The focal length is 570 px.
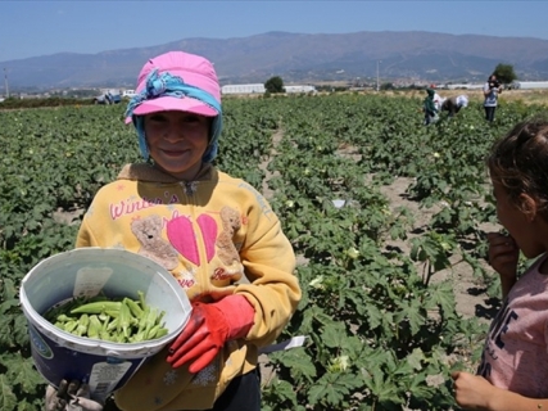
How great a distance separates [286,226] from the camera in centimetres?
601

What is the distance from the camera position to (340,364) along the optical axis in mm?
3086

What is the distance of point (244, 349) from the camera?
5.64 feet

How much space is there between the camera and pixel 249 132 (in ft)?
52.0

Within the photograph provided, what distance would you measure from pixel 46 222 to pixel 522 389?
5674 millimetres

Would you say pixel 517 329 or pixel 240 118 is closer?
pixel 517 329

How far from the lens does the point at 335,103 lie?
31663 millimetres

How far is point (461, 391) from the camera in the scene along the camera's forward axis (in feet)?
5.14

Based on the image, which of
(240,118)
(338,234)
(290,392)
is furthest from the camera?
(240,118)

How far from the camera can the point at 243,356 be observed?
1.71 meters

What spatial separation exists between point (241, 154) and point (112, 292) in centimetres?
1134

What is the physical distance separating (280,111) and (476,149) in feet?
56.3

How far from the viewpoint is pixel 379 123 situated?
59.4 ft

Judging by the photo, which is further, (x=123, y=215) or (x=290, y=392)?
(x=290, y=392)

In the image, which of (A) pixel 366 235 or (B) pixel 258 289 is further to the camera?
(A) pixel 366 235

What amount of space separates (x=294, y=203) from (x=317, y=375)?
3.82m

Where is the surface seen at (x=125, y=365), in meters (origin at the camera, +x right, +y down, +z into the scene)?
(-0.34, 0.37, 1.31)

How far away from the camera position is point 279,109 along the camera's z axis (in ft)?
92.7

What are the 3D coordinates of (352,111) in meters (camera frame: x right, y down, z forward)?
(3.38, -4.08, 24.68)

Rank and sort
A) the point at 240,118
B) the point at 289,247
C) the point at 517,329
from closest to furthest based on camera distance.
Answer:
1. the point at 517,329
2. the point at 289,247
3. the point at 240,118

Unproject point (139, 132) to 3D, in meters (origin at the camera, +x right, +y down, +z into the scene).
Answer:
(-0.42, -0.23, 1.79)

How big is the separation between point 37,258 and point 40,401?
191cm

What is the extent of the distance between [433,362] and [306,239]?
7.95ft
